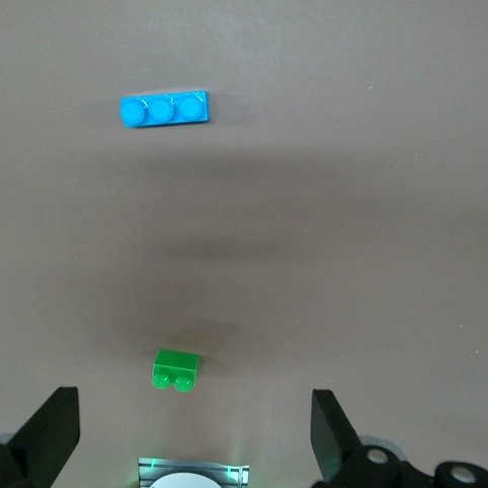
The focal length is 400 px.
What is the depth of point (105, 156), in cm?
49.3
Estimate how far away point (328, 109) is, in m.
0.463
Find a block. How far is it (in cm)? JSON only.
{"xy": [168, 109], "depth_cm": 42.4}
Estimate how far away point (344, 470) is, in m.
0.103
